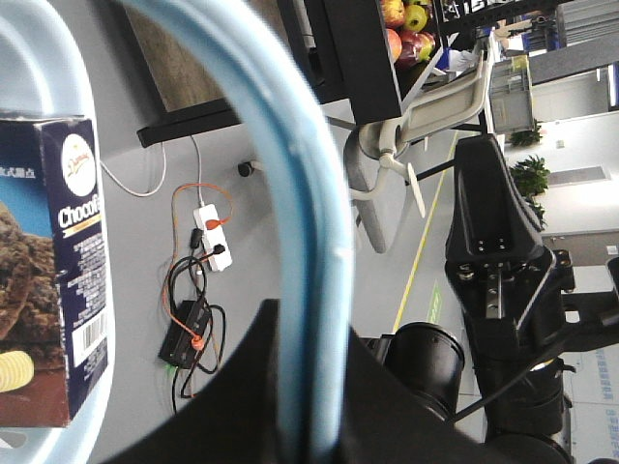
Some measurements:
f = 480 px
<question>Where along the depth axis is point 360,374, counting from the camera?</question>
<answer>8.7 cm</answer>
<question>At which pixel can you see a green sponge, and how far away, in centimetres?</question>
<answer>The camera can't see the green sponge from here.</answer>
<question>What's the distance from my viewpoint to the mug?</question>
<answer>I can't see the mug here.</answer>
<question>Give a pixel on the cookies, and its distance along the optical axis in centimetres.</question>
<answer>49,270, 20.1 cm</answer>
